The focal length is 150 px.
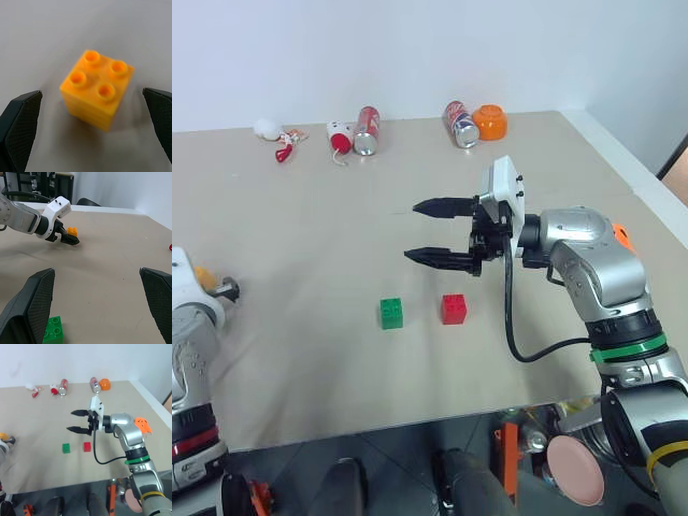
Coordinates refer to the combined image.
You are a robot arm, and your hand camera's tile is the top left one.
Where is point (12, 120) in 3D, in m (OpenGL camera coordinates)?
(-0.031, -0.014, -0.060)

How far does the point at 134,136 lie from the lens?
98mm

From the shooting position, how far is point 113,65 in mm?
90

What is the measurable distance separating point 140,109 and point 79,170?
60 mm

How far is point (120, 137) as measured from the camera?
9.9cm

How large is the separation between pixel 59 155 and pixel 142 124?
0.060m

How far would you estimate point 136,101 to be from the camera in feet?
0.371

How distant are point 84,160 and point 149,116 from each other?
55mm

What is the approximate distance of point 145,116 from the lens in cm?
10.6

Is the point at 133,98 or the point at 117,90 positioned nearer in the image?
the point at 117,90

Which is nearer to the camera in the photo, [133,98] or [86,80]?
[86,80]

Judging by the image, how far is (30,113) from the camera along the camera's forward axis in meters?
0.077

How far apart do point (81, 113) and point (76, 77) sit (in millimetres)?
25

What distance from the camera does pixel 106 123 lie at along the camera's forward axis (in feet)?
0.290

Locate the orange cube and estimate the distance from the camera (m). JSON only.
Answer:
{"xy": [96, 90], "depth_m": 0.081}

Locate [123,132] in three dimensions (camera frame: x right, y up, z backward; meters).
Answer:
(0.025, -0.032, -0.101)

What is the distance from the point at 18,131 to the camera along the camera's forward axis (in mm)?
62
